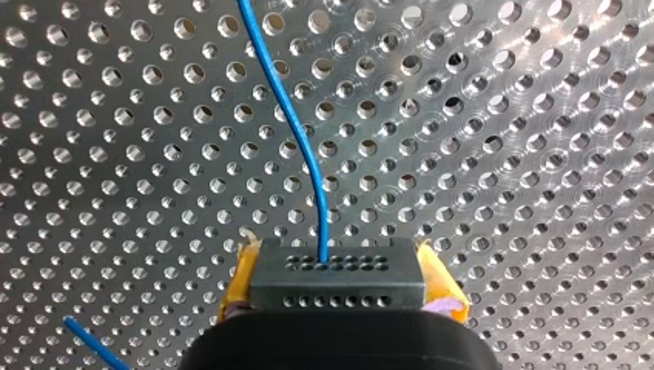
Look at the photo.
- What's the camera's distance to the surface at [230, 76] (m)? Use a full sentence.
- The image puts the surface at [230, 76] at a depth of 0.218 m.
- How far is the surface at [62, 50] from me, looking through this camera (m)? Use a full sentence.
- In camera coordinates, the surface at [62, 50] has a depth of 0.216 m.
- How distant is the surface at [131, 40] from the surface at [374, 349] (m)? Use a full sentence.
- The vector from the surface at [374, 349] to the surface at [131, 40] has a length of 0.193 m.
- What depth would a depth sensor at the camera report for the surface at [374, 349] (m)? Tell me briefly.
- The camera depth at the surface at [374, 349] is 0.076 m.
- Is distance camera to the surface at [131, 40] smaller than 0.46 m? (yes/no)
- yes
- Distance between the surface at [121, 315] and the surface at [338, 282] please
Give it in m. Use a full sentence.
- The real-world distance between the surface at [121, 315] and the surface at [338, 282] is approximately 0.248 m.
